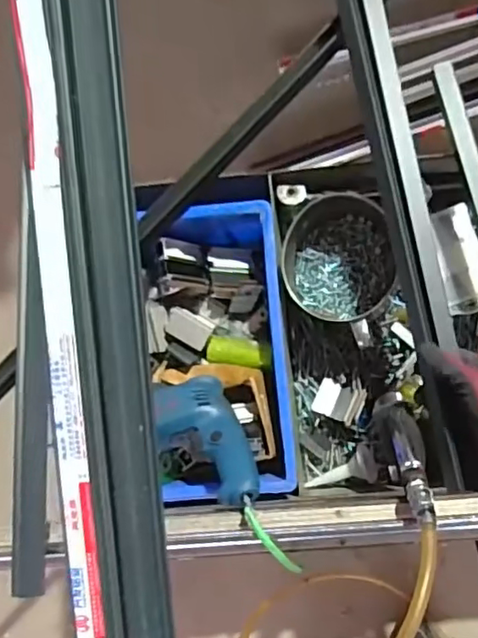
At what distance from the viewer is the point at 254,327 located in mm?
801

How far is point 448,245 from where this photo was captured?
0.76m

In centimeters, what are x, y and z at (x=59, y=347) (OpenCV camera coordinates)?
(-11.4, 2.4, 41.6)

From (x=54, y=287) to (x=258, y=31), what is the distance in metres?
1.17

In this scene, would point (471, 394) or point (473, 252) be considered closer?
point (471, 394)

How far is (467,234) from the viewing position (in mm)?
761

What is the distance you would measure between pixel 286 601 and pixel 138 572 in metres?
0.86

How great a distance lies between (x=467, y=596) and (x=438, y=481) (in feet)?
2.28

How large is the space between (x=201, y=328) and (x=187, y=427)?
154 millimetres

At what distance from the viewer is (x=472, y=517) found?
52.1 cm

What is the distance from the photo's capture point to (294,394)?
2.555ft

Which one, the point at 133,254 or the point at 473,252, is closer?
the point at 133,254

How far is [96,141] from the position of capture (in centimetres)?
51.2

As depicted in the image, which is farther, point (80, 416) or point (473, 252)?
point (473, 252)

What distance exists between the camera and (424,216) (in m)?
0.64

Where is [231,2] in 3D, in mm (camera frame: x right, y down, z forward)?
(8, -650, 1468)

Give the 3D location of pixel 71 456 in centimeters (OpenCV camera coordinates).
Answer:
(-10.9, 9.5, 40.1)

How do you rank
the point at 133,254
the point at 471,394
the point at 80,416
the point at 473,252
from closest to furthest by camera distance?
the point at 80,416 < the point at 133,254 < the point at 471,394 < the point at 473,252

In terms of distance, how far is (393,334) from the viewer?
759 mm

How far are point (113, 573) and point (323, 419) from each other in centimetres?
40.1

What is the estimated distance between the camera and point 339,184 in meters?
0.77

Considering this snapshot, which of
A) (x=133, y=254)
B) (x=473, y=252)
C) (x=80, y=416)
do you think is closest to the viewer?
(x=80, y=416)

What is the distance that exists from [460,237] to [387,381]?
0.684 feet
